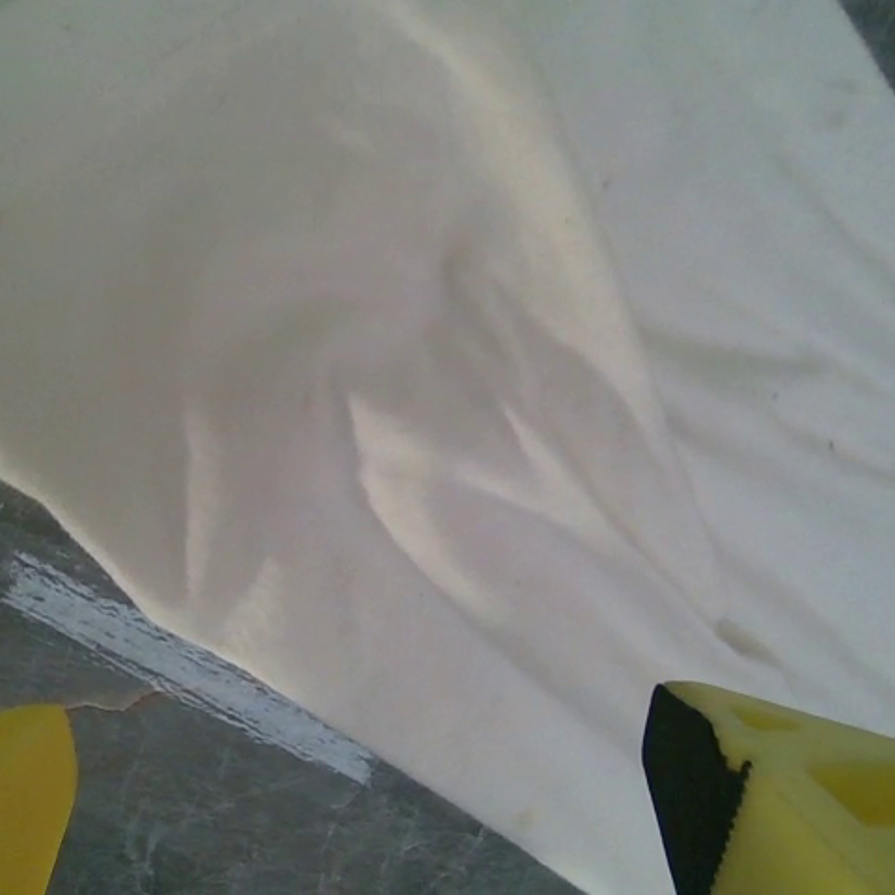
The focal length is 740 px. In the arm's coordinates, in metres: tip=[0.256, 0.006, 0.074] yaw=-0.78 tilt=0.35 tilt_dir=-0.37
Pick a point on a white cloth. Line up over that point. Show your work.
White cloth: pixel (258, 280)
Going straight down, the gripper lands at: (258, 527)
Gap right in the image ≈ 0.002 m
Gap up in the image ≈ 0.050 m
Image right, in the arm's axes = (cos(yaw), sin(yaw)) = (cos(-0.78), sin(-0.78)) = (0.711, -0.703)
Image up, in the arm's axes = (-sin(yaw), cos(yaw)) = (0.703, 0.711)
Move = gap right × image right + gap up × image up = 0.002 × (0.711, -0.703) + 0.050 × (0.703, 0.711) = (0.037, 0.034) m
Target = tip + move = (0.256, 0.006) + (0.037, 0.034) = (0.293, 0.040) m
Length of the move = √(0.037² + 0.034²) = 0.050 m
Lined up before moving (within 0.02 m)? 0.050 ≥ 0.02, so no
